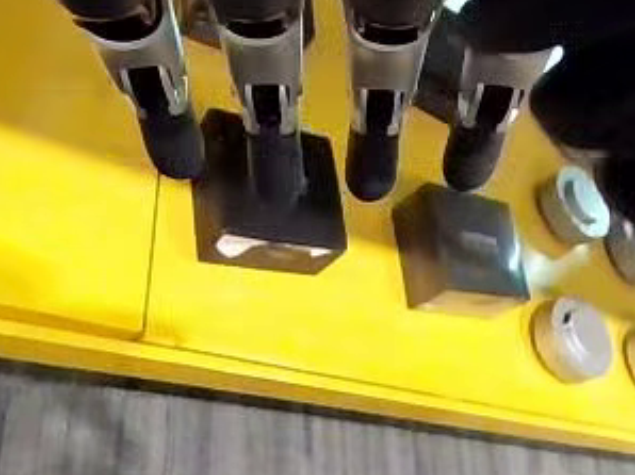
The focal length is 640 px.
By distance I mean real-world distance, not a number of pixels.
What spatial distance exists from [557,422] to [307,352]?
0.28 meters

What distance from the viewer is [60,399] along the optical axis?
1.979ft

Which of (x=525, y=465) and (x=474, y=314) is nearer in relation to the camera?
(x=474, y=314)

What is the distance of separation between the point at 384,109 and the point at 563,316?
55.4 centimetres

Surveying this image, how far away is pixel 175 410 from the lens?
64.9cm

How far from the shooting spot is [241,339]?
0.48 meters

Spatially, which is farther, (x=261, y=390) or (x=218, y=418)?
(x=218, y=418)

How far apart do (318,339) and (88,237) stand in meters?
0.18

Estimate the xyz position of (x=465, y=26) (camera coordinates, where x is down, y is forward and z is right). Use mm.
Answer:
(-24, 72, 17)

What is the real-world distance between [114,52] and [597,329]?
2.065 feet

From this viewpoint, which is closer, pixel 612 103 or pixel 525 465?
pixel 612 103

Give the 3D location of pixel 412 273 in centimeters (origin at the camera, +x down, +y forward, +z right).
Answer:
(3.5, 58.0, 8.6)

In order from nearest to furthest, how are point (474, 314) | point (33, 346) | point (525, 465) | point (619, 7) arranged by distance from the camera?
1. point (619, 7)
2. point (33, 346)
3. point (474, 314)
4. point (525, 465)

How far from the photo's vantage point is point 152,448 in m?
0.62

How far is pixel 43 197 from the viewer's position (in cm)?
46.1

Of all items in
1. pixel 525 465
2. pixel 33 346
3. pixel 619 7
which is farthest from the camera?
pixel 525 465

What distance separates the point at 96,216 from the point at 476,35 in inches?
17.21

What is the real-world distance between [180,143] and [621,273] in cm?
72.1

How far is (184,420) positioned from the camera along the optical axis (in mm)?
647

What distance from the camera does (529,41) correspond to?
0.07 m

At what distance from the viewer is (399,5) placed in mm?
96

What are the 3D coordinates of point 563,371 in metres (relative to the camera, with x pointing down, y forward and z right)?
(0.139, 0.620, 0.249)

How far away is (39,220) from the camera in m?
0.45
